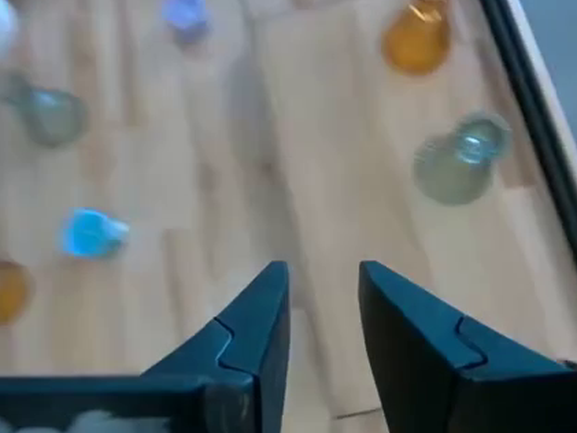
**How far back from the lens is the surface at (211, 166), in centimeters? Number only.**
49.3

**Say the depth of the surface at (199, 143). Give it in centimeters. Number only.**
50.0

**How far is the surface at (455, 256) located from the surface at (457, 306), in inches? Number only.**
1.7

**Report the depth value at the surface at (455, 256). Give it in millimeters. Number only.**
404

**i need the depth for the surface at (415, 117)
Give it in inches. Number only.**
17.1

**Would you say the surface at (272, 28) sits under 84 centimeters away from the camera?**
yes

